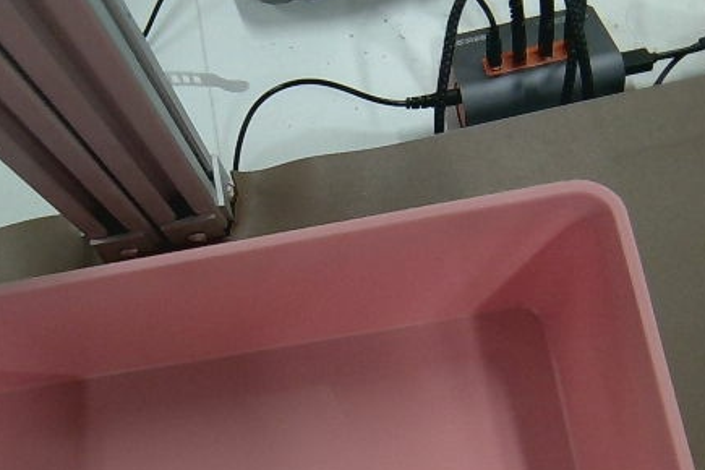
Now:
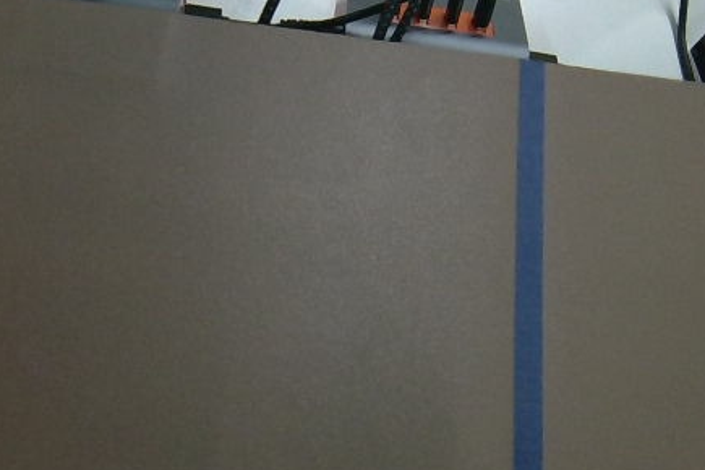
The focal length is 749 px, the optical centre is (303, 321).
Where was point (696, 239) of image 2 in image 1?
out of view
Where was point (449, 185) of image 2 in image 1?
out of view
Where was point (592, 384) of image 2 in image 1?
out of view
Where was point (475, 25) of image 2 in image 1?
out of view
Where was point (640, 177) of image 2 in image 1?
out of view
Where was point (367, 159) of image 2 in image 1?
out of view
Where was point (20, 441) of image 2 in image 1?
out of view
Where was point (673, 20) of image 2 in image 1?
out of view
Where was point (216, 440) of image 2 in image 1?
out of view
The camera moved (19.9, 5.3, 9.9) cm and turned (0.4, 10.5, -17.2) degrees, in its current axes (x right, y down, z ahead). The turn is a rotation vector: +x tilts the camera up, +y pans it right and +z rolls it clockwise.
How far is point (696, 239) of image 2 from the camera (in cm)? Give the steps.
Match in image 1: out of view, so can't triangulate
Depth by eye ≈ 27.4 cm
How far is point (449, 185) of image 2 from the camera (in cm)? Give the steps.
Match in image 1: out of view, so can't triangulate
Depth by eye ≈ 26.9 cm
